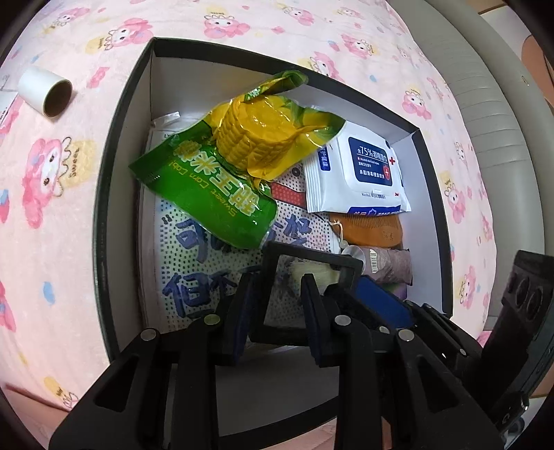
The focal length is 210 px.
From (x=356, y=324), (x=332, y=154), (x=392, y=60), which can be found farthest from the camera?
(x=392, y=60)

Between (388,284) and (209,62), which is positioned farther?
(388,284)

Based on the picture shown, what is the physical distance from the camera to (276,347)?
0.185m

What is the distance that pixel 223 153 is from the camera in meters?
0.134

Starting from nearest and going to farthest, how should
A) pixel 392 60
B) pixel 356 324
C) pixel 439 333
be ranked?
pixel 356 324 < pixel 439 333 < pixel 392 60

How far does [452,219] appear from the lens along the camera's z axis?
277 mm

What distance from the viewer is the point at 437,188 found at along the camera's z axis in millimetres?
193

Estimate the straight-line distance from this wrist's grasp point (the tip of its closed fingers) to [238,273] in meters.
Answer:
0.029

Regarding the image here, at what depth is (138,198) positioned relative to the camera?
12.3 centimetres

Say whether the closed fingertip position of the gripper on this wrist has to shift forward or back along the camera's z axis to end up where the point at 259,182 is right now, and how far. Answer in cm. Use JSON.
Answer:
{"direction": "forward", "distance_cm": 2.3}

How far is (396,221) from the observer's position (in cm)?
22.9

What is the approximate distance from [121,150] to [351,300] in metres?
0.143

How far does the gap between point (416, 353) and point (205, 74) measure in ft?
0.621

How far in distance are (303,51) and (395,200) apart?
270mm

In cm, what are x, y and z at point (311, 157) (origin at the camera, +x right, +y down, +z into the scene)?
(2.7, -5.2, 15.4)

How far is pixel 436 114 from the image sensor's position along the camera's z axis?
339 millimetres

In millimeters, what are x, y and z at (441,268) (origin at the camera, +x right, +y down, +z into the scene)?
(194, 50, 188)

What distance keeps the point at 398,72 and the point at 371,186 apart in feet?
1.239

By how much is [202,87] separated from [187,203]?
3.39 inches

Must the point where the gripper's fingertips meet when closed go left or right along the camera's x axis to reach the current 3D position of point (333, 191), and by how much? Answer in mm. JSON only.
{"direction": "right", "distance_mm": 44}

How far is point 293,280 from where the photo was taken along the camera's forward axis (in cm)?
12.8

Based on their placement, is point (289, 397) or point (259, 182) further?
point (259, 182)

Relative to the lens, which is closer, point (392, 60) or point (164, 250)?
point (164, 250)

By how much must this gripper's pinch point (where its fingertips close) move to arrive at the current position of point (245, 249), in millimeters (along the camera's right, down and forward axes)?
(-21, -18, 19)

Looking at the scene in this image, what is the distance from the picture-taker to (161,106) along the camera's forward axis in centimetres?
13.0

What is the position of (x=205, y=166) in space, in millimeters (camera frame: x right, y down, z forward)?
(-50, -42, 142)

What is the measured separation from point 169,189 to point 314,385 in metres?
0.169
